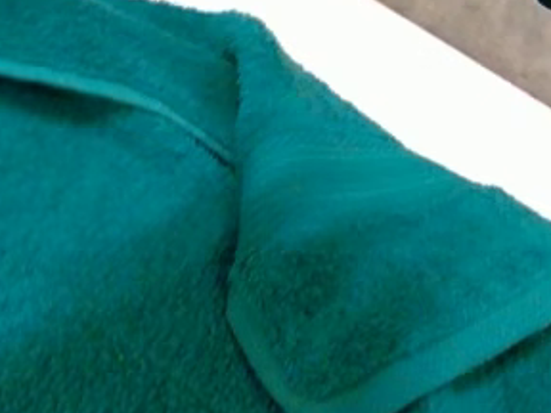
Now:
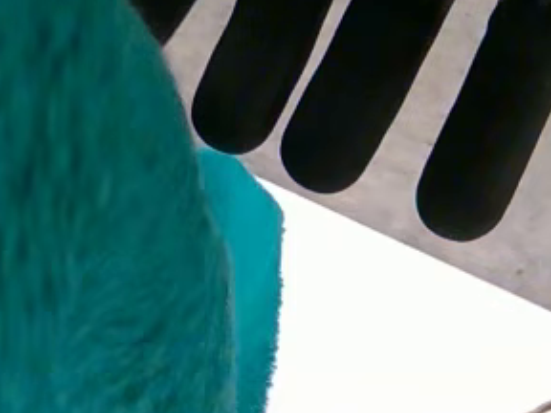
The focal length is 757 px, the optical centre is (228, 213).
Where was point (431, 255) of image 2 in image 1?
out of view
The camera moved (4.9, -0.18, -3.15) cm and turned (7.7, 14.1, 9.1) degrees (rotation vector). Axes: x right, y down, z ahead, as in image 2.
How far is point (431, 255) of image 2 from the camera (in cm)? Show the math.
In image 1: out of view, so can't triangulate
Depth by eye ≈ 62.3 cm
